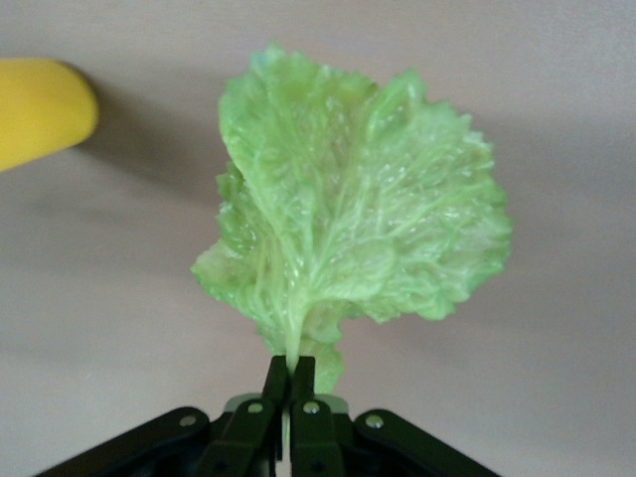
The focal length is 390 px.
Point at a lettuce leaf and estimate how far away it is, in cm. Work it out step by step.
Position in the image: (363, 206)
Edge pixels: (222, 99), (453, 310)
Apparent size = √((453 - 222)² + (310 - 99)²) = 313 px
Real size ≈ 12.0 cm
Depth = focal length × real size / apparent size = 390 × 12.0 / 313 = 15.0 cm
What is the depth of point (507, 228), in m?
0.146
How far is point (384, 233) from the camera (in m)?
0.140
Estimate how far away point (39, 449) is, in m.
0.392
